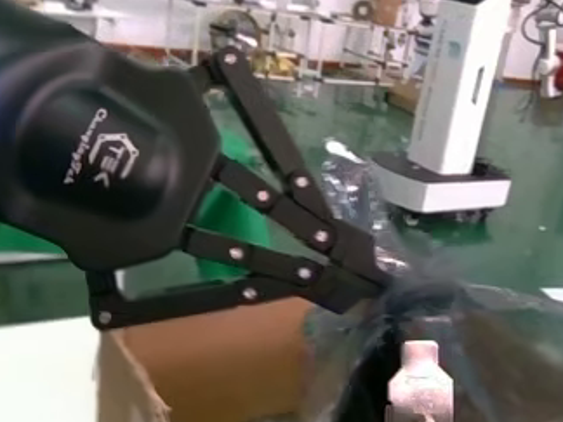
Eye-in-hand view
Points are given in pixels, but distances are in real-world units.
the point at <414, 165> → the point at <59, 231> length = 10.2 feet.
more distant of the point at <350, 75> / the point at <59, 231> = The point at <350, 75>.
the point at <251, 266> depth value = 0.9 feet.
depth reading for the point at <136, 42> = 18.3 feet.
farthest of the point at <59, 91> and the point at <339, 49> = The point at <339, 49>.
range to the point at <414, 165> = 10.8 feet.
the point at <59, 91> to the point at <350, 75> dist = 19.1 feet.
